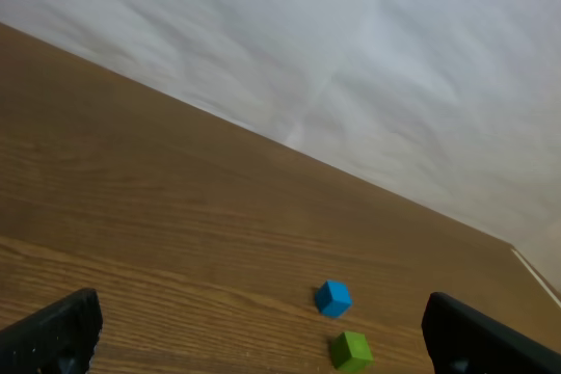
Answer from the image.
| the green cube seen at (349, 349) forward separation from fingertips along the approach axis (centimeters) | 15 |
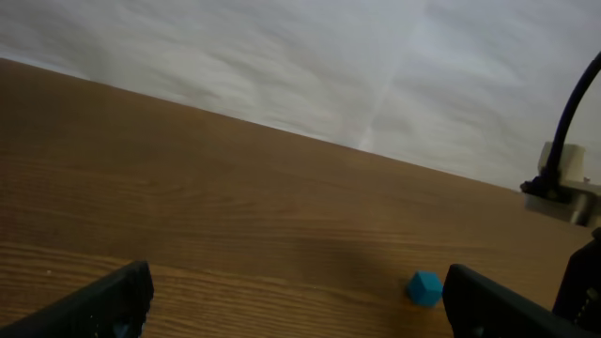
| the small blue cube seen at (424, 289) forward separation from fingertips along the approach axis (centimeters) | 18 |
